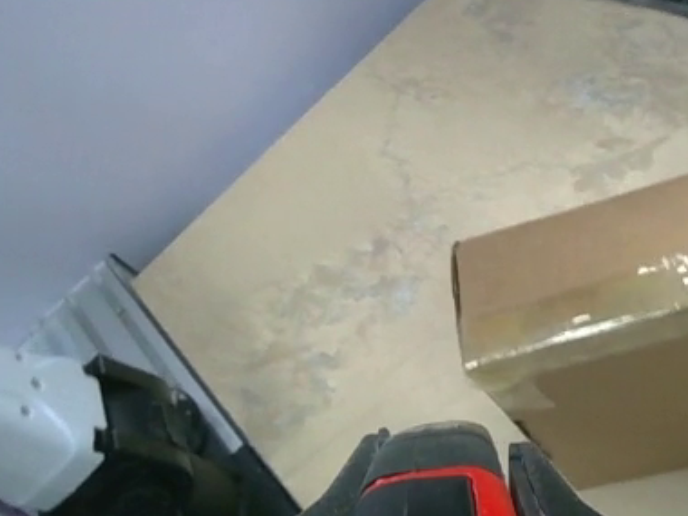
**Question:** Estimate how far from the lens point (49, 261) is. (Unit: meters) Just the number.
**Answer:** 0.713

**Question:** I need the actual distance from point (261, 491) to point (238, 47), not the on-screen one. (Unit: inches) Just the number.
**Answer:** 14.8

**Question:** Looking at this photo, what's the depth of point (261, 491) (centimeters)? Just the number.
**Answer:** 52.5

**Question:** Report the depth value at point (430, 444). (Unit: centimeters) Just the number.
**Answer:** 11.3

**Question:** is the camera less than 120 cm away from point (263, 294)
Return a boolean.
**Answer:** true

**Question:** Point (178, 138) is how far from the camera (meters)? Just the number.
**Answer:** 0.713

